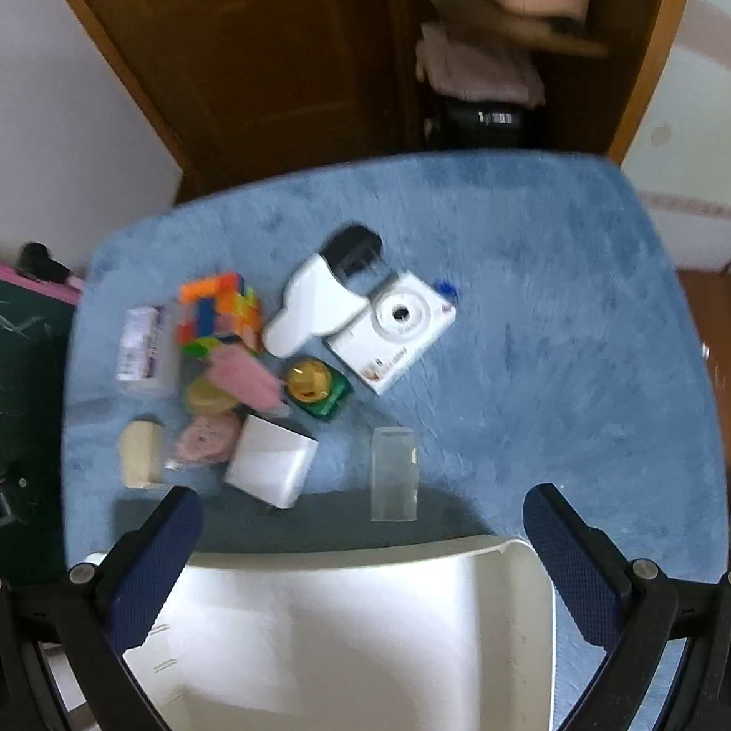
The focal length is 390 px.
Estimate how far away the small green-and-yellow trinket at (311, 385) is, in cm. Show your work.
Real size ≈ 4.8 cm
Endpoints: (286, 368), (341, 404)
Apparent size = √((341 - 286)² + (404 - 368)²) = 66 px
Distance = focal length · real size / apparent size = 390 · 4.8 / 66 = 28.4 cm
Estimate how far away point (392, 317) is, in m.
0.288
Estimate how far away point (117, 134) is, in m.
0.831
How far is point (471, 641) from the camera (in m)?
0.232
